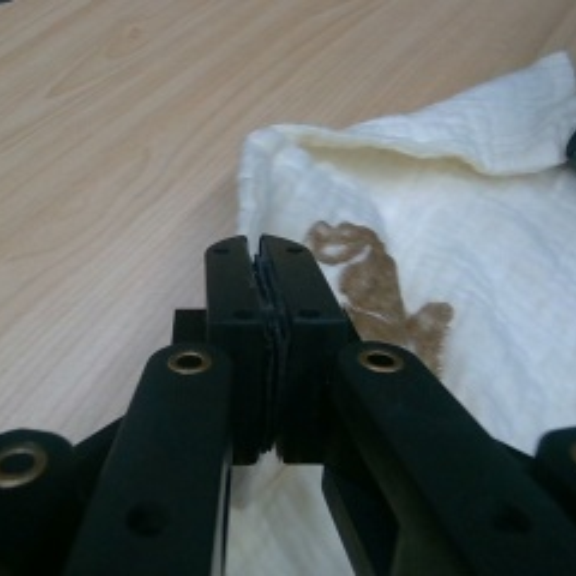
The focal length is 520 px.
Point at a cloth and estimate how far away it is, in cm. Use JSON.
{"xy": [546, 270], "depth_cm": 19.9}
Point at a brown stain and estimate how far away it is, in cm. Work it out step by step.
Pixel: (344, 246)
Endpoints: (311, 228), (440, 354)
Size in the image = sqrt((440 - 311)**2 + (354 - 228)**2) = 180 px
Real size ~ 6.3 cm
Depth = focal length * real size / size in the image = 520 * 6.3 / 180 = 18.2 cm
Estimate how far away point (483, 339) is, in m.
0.185
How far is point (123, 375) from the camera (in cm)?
17.9
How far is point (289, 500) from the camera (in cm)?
15.9
